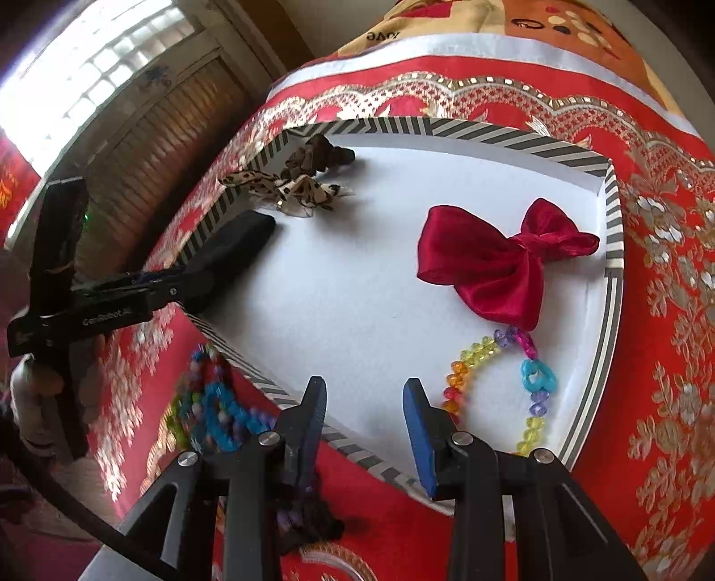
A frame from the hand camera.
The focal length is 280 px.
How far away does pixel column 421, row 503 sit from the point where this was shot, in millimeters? approx. 113 millimeters
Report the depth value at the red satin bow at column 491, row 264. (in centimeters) approx. 12.2 centimeters
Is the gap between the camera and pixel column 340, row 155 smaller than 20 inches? yes
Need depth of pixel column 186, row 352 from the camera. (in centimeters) approx. 22.4 centimeters
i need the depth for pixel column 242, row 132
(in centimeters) approx. 39.9 centimeters
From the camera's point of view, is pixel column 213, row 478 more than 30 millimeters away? yes
